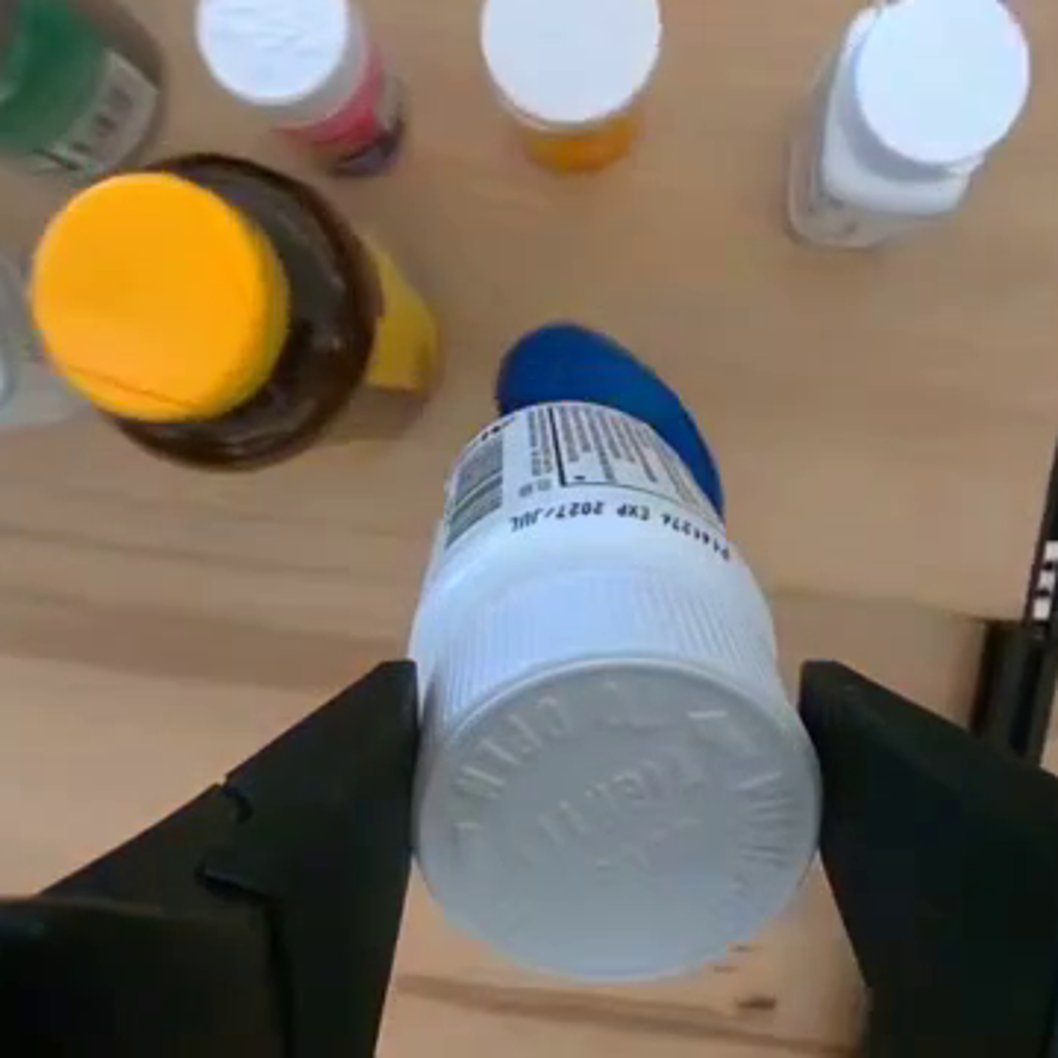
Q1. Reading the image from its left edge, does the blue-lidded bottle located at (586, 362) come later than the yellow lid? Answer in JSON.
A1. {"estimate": "yes"}

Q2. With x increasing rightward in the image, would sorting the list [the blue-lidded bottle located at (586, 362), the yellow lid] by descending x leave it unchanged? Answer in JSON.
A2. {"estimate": "yes"}

